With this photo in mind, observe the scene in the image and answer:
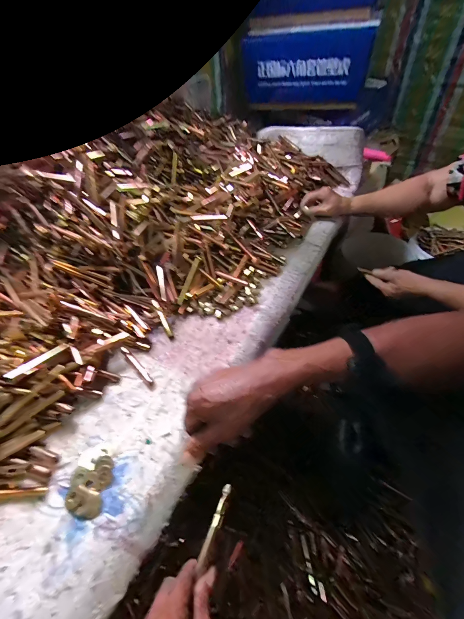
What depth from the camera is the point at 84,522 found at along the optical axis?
0.30 metres

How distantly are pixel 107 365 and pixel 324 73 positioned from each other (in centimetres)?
103.6

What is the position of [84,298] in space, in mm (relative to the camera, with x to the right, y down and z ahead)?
(-261, -19, 473)

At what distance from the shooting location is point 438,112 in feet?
4.00

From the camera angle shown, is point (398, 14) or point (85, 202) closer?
point (85, 202)

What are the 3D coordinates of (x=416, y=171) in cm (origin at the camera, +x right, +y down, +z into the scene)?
(98.3, -73.6, 141.9)

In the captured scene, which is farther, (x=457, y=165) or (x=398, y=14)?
(x=398, y=14)

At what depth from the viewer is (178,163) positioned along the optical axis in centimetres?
69.7

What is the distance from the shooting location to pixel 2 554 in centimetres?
28.9

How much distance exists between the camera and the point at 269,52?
0.84 meters

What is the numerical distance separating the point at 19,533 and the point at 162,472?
0.17 meters

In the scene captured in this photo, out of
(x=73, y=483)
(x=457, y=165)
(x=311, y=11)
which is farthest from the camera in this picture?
(x=311, y=11)

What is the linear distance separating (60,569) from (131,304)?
361 millimetres

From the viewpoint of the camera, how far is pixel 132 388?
41.4cm

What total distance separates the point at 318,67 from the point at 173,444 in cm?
109.5

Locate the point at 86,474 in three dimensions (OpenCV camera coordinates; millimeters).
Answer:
(-180, 204, 330)

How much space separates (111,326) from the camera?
0.46 metres

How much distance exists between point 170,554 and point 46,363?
50.8cm

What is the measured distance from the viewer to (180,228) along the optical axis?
51.9 cm

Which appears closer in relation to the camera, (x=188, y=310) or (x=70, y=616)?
(x=70, y=616)

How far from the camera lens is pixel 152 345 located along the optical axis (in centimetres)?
46.7

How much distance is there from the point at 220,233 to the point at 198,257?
8.9 centimetres

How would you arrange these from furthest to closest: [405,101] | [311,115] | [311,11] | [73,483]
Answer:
[405,101], [311,115], [311,11], [73,483]
